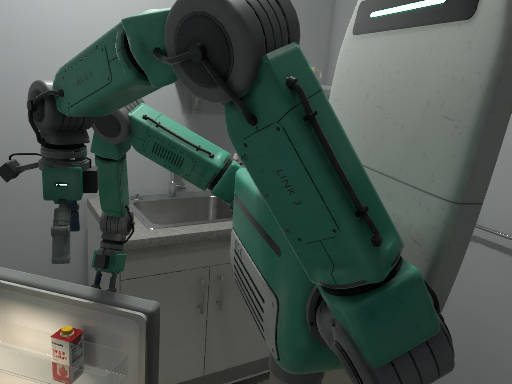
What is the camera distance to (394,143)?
2.245ft

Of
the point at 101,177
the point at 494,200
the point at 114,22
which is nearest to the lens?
the point at 101,177

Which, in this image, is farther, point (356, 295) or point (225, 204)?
point (225, 204)

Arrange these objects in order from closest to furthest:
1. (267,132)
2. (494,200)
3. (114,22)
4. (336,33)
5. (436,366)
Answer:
1. (267,132)
2. (436,366)
3. (494,200)
4. (114,22)
5. (336,33)

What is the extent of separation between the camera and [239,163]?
1014mm

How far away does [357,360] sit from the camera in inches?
17.80

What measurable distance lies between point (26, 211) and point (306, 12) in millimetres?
1843

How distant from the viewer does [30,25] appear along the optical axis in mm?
1913

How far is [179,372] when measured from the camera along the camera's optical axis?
6.781 ft

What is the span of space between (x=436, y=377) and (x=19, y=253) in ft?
6.99

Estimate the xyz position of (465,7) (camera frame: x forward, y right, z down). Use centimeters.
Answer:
(56.8, 26.7, -23.5)

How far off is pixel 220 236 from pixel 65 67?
4.651 feet

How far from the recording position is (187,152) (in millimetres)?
967

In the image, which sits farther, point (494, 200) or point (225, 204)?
point (225, 204)

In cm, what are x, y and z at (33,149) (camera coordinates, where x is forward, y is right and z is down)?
(204.4, -102.1, -19.5)

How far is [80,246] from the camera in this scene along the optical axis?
89.33 inches

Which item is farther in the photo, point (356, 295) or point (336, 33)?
point (336, 33)

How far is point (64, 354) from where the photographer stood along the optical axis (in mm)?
1072

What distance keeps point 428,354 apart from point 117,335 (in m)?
0.87

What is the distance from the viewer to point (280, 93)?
387 millimetres

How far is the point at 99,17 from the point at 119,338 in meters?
1.53

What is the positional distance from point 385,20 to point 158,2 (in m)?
1.69

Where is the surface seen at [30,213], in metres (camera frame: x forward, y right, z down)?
(2.108, -1.068, 0.102)
